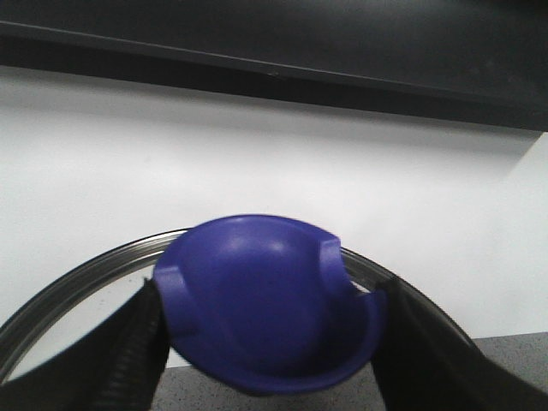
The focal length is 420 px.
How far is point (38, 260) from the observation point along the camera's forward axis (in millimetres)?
324

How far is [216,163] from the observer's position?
1.085 ft

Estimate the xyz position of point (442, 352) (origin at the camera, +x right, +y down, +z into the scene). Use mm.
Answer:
(31, 30, 78)

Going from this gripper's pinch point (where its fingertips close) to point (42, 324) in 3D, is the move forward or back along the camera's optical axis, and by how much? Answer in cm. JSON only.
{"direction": "forward", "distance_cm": 3.0}

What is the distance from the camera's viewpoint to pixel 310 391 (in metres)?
0.090

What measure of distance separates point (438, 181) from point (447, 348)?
1.157ft

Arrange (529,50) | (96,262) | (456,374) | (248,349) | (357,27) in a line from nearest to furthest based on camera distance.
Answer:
(456,374)
(248,349)
(96,262)
(357,27)
(529,50)

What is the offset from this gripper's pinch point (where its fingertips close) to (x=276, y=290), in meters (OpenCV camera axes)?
(0.001, -0.004, 0.005)

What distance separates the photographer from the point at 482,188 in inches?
16.84

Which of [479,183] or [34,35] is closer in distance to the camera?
[34,35]

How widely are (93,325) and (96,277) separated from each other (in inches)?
9.50

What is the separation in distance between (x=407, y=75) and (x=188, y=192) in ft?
0.595

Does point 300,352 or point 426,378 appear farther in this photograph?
point 300,352

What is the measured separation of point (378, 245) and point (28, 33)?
0.337 meters

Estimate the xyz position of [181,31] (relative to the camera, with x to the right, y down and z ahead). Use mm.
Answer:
(-48, -81, 218)

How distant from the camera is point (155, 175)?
0.320 meters

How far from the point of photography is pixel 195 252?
0.388 ft

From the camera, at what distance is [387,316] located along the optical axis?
0.330ft

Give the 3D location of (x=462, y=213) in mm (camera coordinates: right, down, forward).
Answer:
(193, 26, 436)

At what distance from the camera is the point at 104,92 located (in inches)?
11.19

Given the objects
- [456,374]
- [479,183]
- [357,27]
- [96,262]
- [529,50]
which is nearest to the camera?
[456,374]

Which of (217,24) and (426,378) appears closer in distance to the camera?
(426,378)

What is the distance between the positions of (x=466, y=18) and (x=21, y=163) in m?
0.319

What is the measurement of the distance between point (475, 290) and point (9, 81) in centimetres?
50.1

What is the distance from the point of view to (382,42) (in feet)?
0.871

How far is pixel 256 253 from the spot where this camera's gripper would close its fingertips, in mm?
18

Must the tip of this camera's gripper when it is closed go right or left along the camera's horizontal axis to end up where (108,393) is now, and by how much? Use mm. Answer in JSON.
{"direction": "left", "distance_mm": 27}
